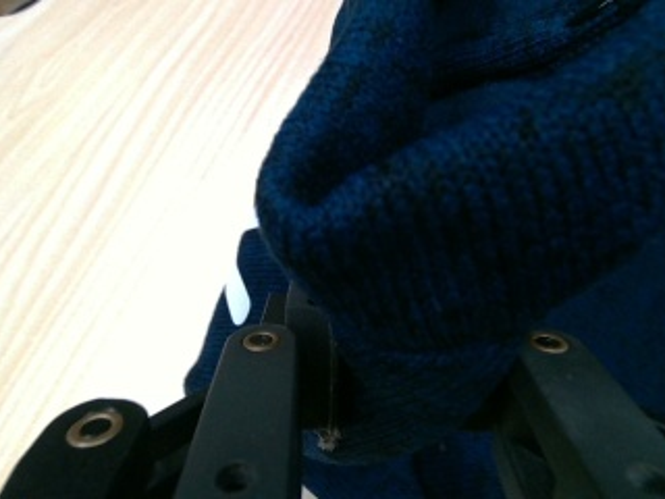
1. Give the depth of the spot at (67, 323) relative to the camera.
18.9 centimeters.
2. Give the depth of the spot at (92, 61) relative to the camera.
27.0 centimeters.
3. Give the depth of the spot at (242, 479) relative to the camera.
5.1 centimeters.
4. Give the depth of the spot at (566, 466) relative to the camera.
5.4 centimeters.
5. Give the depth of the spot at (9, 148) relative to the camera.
24.4 centimeters.
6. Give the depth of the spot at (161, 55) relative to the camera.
26.3 centimeters.
